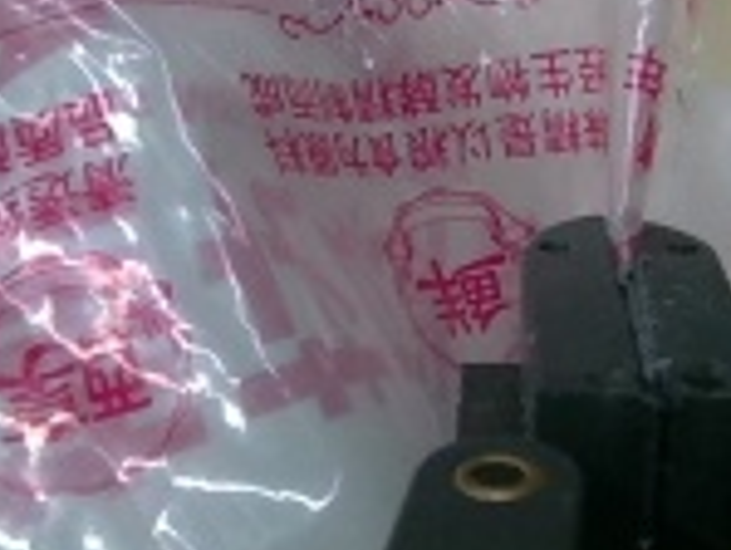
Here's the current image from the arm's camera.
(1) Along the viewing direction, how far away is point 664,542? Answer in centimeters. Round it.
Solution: 8
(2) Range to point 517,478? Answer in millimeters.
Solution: 74
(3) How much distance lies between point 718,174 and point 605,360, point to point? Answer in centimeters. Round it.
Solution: 19
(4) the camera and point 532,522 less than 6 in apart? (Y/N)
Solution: Y
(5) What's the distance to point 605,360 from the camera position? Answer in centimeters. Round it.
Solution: 8
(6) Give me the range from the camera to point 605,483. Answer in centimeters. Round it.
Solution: 8
